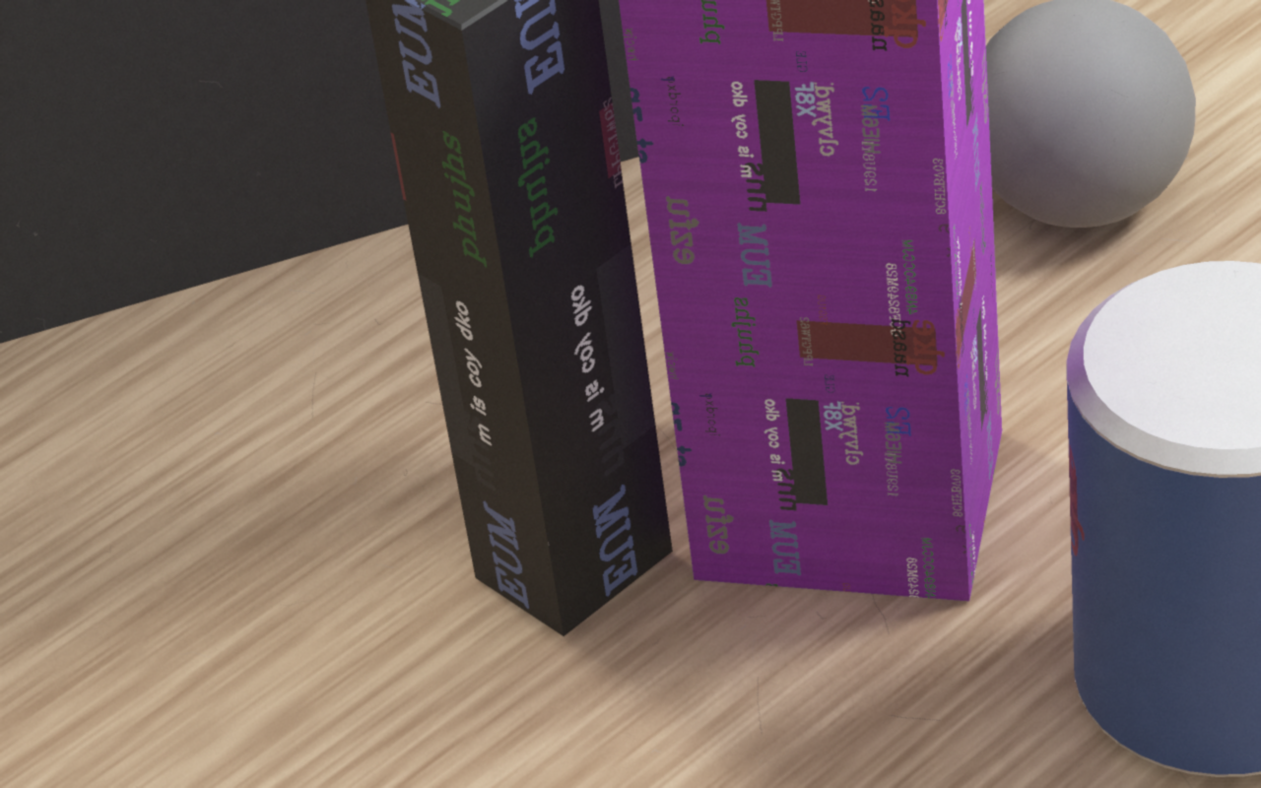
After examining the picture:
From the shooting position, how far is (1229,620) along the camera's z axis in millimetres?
797

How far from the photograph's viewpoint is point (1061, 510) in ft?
2.999

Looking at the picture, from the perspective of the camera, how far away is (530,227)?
0.815 meters

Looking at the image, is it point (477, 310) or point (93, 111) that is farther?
point (93, 111)

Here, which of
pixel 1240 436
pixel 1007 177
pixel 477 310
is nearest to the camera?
pixel 1240 436

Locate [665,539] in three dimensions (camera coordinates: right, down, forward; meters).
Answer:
(0.009, 0.039, 0.912)

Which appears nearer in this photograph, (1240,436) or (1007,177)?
(1240,436)

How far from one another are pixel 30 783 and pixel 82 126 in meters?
0.202

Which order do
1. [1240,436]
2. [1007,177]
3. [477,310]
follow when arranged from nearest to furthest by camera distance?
[1240,436], [477,310], [1007,177]

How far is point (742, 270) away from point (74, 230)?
0.831 ft

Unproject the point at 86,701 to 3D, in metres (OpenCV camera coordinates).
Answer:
(-0.144, 0.081, 0.899)

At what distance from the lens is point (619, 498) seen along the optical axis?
88.9 centimetres

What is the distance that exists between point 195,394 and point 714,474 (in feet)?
0.603

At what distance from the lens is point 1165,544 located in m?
0.786

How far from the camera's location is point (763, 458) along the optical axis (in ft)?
2.861

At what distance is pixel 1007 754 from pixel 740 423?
0.107m

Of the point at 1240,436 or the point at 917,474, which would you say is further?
the point at 917,474

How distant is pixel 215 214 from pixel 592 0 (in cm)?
24.6

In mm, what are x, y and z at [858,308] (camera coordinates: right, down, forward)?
(56, -21, 831)

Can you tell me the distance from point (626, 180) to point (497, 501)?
0.610 ft

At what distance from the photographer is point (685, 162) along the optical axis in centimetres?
81.1

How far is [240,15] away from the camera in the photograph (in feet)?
3.182

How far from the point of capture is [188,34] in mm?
968
